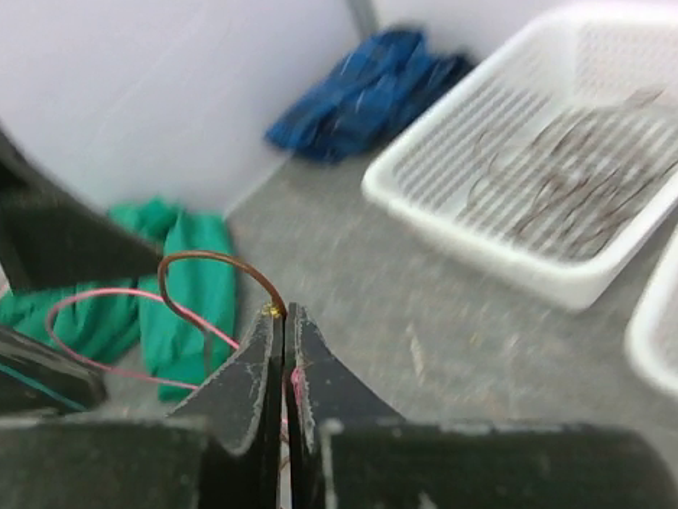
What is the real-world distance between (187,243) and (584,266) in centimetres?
46.1

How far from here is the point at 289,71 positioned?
0.869 meters

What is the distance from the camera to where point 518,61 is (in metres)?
0.670

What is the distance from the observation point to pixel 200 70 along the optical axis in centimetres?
77.4

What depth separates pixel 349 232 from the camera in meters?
0.698

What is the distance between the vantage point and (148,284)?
664 millimetres

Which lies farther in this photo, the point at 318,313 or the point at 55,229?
the point at 318,313

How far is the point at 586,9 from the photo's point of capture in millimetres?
655

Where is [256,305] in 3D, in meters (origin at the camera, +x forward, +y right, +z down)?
(0.663, -0.098, 0.060)

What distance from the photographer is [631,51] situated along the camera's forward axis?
63.6 cm

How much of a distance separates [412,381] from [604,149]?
33.9 cm

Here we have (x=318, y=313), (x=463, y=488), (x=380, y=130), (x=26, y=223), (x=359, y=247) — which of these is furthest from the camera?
(x=380, y=130)

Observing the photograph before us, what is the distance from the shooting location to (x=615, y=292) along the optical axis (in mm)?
528

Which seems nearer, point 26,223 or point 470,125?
point 26,223

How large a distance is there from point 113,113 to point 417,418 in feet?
1.756

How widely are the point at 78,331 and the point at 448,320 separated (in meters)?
0.413

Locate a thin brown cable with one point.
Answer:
[210, 255]

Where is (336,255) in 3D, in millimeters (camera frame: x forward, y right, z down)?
(678, -4, 1)
